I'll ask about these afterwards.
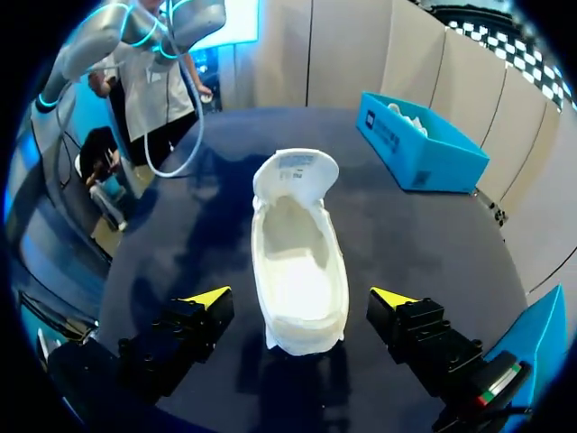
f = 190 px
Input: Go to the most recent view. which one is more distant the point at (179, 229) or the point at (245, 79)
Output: the point at (245, 79)
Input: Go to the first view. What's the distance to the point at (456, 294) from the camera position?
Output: 23.1 centimetres
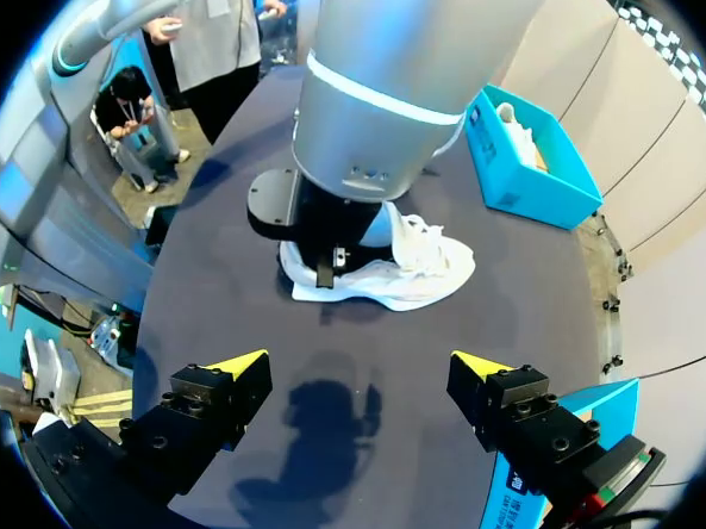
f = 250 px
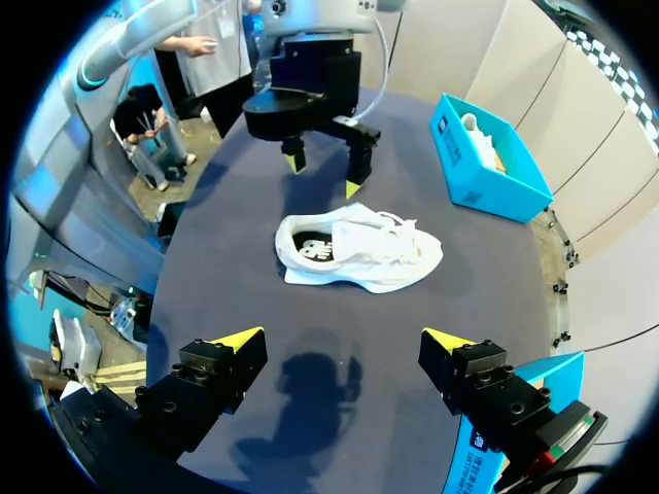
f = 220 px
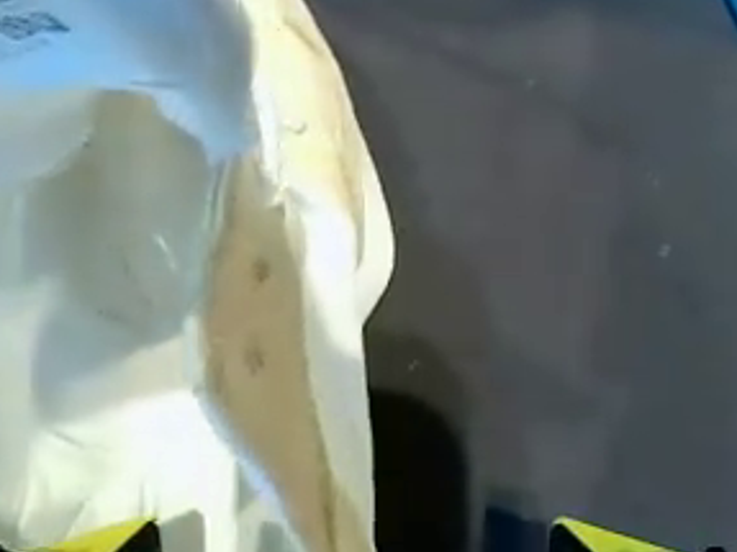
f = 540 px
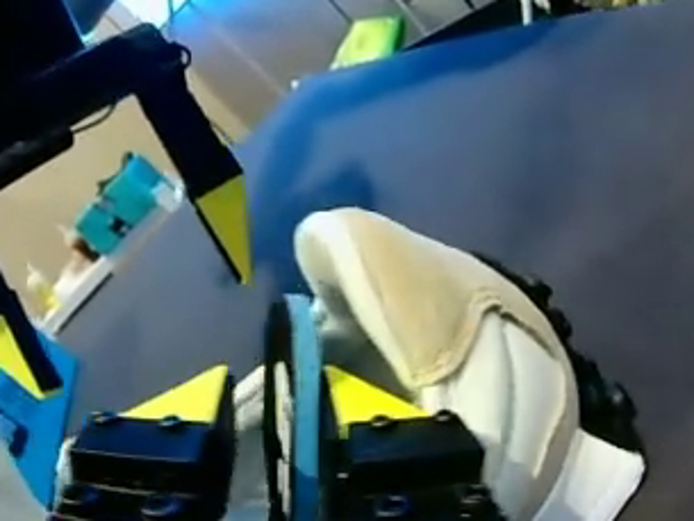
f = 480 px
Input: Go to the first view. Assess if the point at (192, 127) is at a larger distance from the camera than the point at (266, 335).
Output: yes
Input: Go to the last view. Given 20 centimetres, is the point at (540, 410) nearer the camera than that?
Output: yes
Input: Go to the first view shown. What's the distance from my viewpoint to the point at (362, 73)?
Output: 124.3 centimetres
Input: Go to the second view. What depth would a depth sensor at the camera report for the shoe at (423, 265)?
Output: 31.2 centimetres
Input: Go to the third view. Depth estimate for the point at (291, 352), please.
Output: 32.2 centimetres
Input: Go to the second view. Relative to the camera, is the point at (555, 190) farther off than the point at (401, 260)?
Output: yes
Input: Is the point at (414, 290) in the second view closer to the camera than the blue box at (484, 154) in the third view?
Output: yes
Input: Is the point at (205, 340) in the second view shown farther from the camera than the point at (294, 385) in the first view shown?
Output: yes
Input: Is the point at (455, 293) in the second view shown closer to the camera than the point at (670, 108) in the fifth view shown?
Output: no
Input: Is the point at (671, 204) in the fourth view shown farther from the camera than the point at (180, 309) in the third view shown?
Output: no
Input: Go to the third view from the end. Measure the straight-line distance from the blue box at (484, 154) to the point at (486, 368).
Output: 59.4 centimetres
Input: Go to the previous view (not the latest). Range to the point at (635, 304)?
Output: 18.0 centimetres
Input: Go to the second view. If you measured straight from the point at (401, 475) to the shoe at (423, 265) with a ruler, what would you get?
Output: 31.8 centimetres
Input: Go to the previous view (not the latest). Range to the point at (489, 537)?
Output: 15.8 centimetres
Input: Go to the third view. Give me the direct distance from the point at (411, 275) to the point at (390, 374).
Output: 17.3 centimetres
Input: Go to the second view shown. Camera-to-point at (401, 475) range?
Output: 27.0 centimetres
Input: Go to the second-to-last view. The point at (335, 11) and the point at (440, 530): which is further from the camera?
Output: the point at (335, 11)
